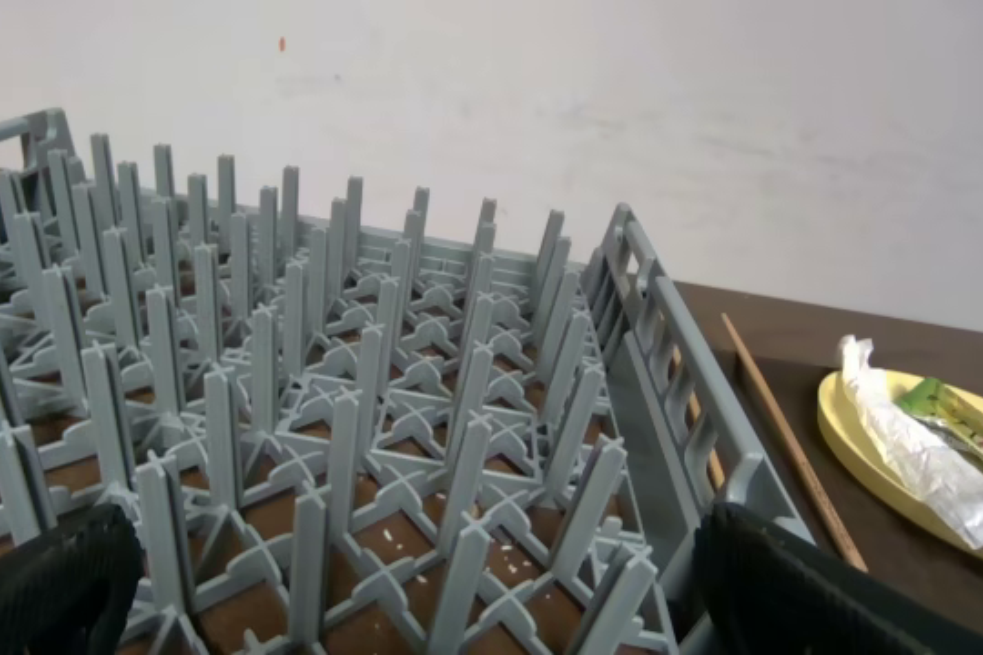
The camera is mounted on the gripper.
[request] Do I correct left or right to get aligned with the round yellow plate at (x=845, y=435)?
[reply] Right.
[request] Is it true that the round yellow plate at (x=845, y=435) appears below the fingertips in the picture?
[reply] No.
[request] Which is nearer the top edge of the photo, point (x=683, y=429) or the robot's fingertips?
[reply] Point (x=683, y=429).
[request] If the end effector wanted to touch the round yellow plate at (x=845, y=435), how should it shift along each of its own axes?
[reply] Right: 0.278 m / down: 0.154 m / forward: 0.235 m.
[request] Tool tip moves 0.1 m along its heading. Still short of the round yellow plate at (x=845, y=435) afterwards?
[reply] Yes.
